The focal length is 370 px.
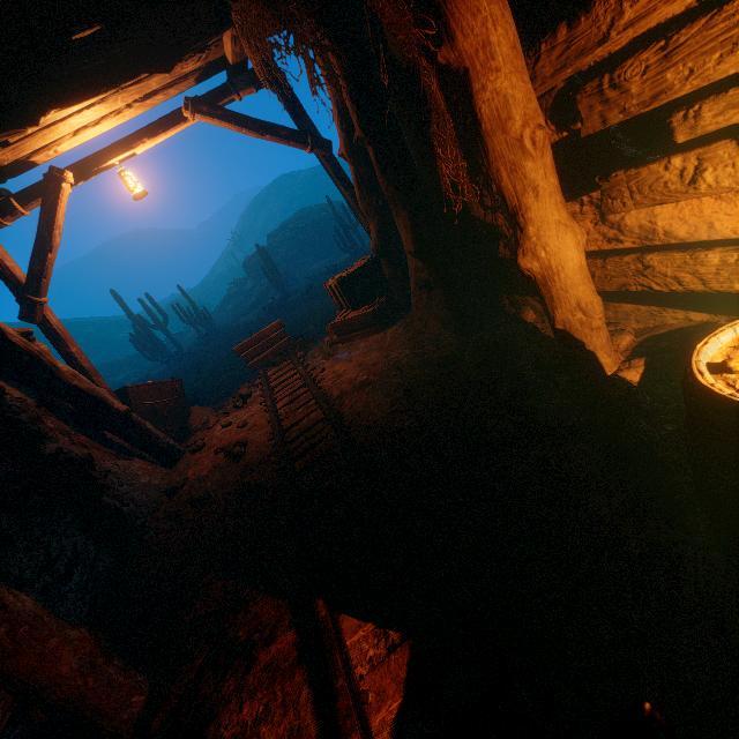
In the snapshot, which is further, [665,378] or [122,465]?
[122,465]

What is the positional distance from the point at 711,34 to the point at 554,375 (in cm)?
229

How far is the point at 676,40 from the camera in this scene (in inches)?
62.2

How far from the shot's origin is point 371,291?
6641 mm

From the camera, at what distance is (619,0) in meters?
1.65

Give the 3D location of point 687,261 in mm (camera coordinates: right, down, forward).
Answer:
(1759, -597, 2043)

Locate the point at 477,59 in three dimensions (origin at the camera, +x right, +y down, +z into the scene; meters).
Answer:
(0.61, -1.75, 2.09)

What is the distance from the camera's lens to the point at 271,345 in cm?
793

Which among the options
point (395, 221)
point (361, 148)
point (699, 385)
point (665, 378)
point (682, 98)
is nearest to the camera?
point (699, 385)

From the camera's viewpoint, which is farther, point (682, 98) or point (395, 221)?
point (395, 221)

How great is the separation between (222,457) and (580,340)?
4642mm

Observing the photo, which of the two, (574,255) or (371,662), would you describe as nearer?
(371,662)

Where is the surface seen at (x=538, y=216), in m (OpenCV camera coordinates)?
(1.10, -0.99, 2.40)

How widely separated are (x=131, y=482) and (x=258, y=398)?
8.67 feet

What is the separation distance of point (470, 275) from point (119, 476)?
5.06m

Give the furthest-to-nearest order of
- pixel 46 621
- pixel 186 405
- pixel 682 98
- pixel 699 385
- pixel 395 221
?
pixel 186 405 > pixel 395 221 > pixel 46 621 > pixel 682 98 > pixel 699 385

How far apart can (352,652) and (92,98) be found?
4924 millimetres

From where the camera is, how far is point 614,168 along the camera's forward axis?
8.20ft

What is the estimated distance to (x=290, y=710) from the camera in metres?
1.96

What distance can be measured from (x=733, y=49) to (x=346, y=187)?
546 cm

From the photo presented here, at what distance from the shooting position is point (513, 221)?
254cm

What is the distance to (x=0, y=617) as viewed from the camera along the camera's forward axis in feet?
6.59

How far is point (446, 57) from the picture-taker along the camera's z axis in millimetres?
2168
